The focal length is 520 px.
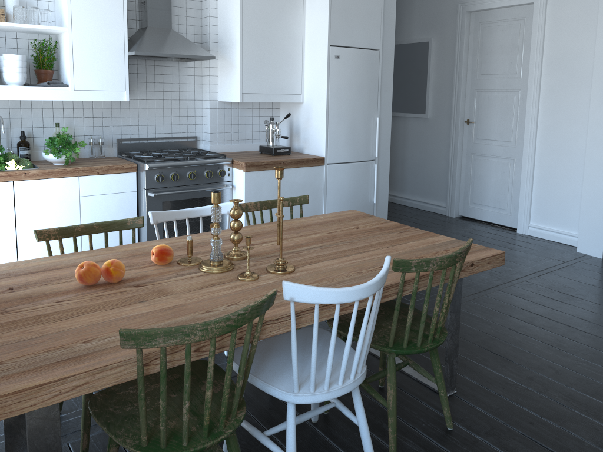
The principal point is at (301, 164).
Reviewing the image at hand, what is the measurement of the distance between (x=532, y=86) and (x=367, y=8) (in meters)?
1.97

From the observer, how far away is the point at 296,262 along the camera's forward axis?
2136mm

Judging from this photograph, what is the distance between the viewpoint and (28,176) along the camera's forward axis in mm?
3378

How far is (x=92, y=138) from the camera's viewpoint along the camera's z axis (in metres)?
4.01

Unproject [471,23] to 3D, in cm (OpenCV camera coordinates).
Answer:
(191, -158, 582)

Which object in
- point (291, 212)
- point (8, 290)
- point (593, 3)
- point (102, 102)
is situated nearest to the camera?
point (8, 290)

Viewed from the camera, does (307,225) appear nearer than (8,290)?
No

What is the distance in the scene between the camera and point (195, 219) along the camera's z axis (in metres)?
3.97

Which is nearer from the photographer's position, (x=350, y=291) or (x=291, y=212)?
(x=350, y=291)

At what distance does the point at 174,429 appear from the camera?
148 cm

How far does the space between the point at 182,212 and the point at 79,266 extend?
82 centimetres

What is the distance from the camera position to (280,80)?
4.43 metres

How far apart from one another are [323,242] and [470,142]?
157 inches

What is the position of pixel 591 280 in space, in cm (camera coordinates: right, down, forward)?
(227, 91, 405)

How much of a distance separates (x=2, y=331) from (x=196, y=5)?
3.50 m

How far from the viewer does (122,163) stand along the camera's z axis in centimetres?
380

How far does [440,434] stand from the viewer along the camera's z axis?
7.11ft

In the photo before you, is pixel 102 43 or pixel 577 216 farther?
pixel 577 216

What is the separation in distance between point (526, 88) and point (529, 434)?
3.95 metres

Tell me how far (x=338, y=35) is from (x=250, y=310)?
3.30 metres

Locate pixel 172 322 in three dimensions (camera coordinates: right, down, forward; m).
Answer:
(-0.39, 0.47, 1.55)

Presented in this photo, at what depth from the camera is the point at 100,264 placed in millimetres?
2064

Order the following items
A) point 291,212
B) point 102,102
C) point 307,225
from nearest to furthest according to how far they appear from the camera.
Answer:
point 307,225, point 291,212, point 102,102
